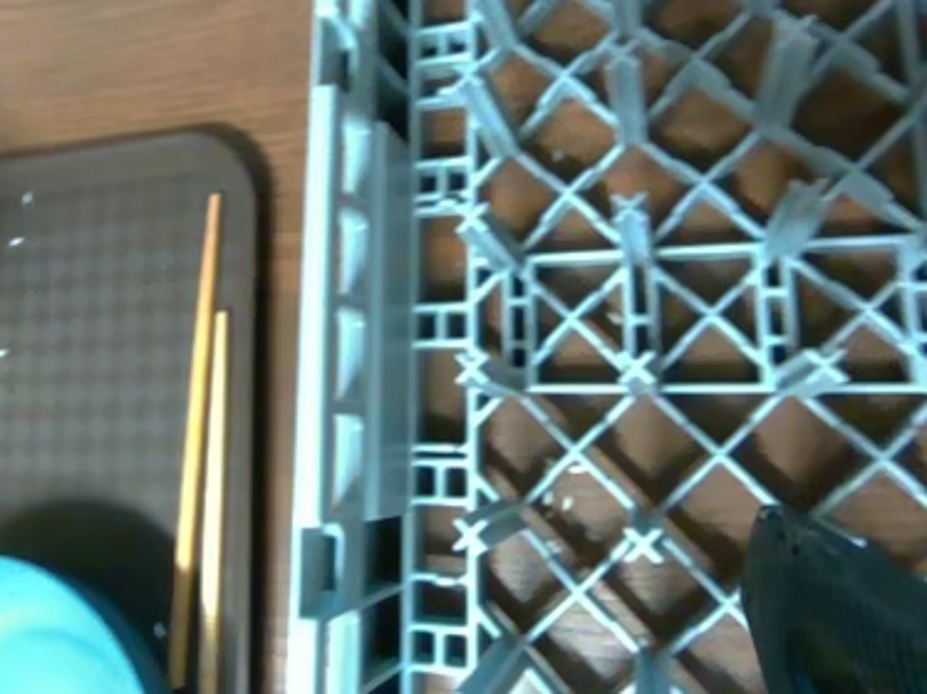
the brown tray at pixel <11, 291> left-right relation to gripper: Left.
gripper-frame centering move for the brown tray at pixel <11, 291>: Left: 0.204 m; down: 0.123 m.
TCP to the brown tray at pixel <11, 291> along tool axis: 0.341 m.
